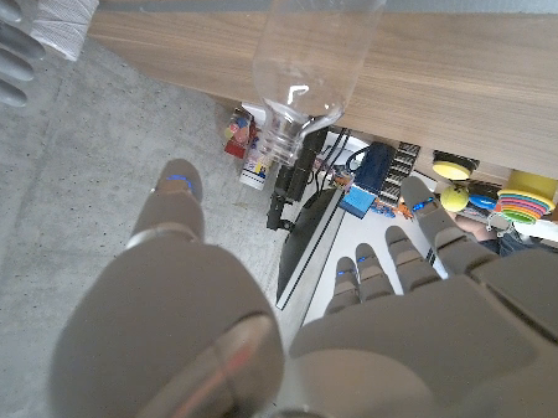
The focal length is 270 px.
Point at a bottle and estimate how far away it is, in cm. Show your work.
Position in the image: (323, 20)
Opposite edges: (257, 48), (355, 84)
Span in the image = sqrt((355 - 257)**2 + (84 - 48)**2) = 104 px
True span ~ 5.9 cm
Depth = focal length * true span / span in the image = 270 * 5.9 / 104 = 15.3 cm
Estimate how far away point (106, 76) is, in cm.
69.9
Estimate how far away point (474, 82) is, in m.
0.25
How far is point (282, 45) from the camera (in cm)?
14.8
